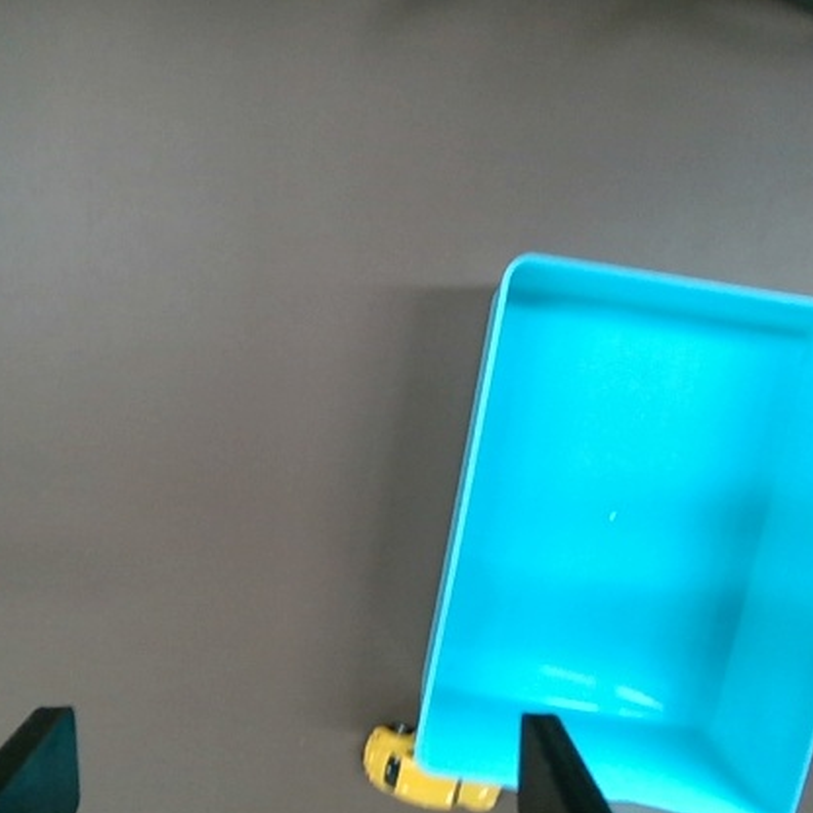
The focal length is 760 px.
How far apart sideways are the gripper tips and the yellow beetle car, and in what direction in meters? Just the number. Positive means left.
-0.044

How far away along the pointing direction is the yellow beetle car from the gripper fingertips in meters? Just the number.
0.363

